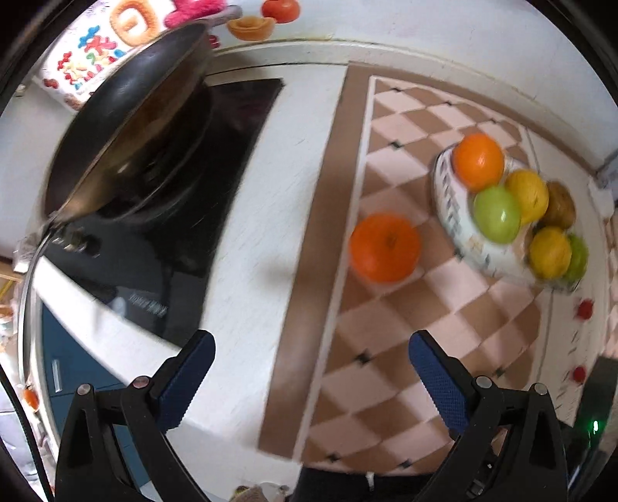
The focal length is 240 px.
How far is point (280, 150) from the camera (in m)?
0.262
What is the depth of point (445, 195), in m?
0.211
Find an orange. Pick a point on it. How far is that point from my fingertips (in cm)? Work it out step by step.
Where the fingertips would meet: pixel (310, 323), depth ≈ 13.1 cm
Orange: pixel (385, 245), depth ≈ 17.7 cm
Forward = object depth - fingertip depth = 17.7 - 13.1 = 4.6 cm
Right of the fingertips ≈ 5.8 cm
Down from the fingertips ≈ -4.8 cm
Total distance = √(forward² + right² + down²) = √(4.6² + 5.8² + (-4.8)²) = 8.8 cm
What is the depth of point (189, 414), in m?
0.212
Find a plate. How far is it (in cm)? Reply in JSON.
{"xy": [496, 260], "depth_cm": 19.5}
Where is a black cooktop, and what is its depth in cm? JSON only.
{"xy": [151, 267], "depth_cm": 24.9}
